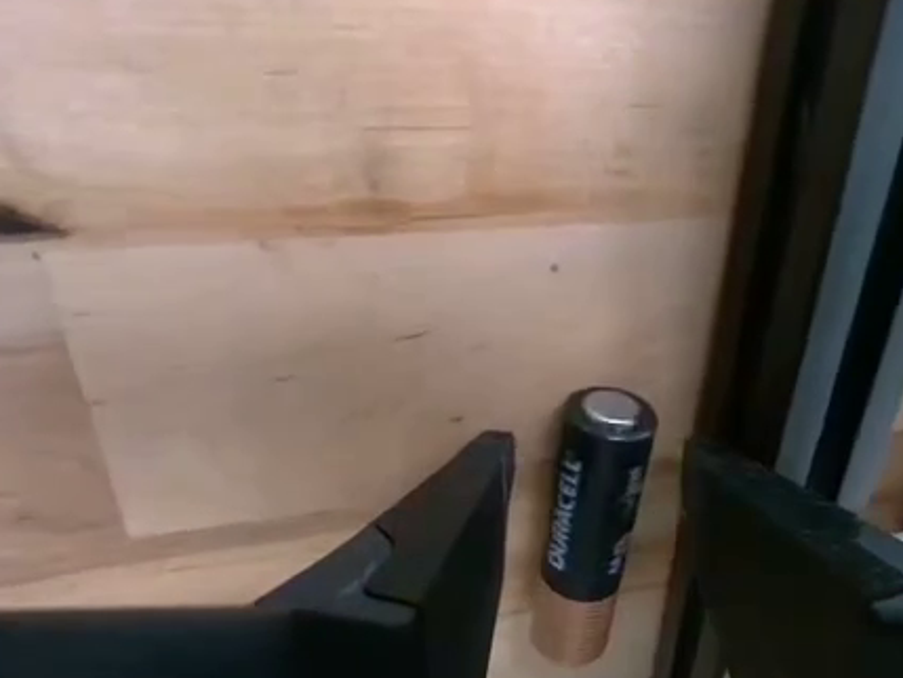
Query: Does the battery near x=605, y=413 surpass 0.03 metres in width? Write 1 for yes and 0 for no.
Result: 0
